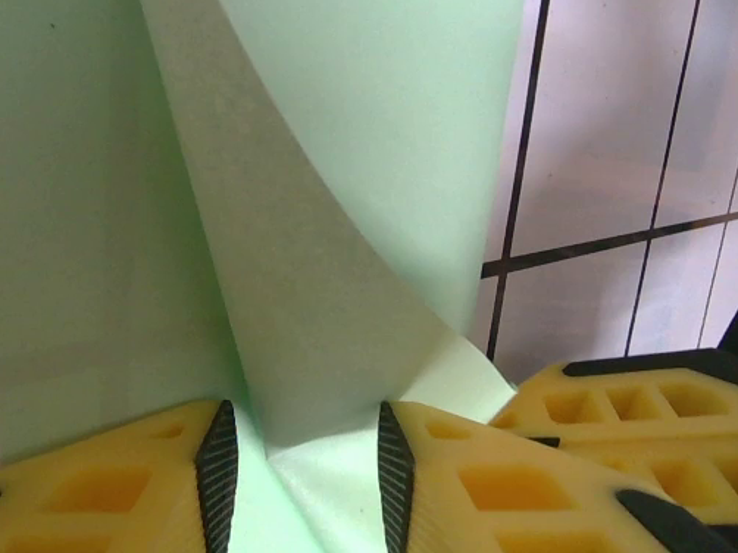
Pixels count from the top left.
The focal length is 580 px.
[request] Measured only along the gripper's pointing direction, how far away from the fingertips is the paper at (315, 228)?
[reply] 14 mm
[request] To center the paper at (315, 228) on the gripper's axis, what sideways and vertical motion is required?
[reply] 1 mm right, 29 mm up
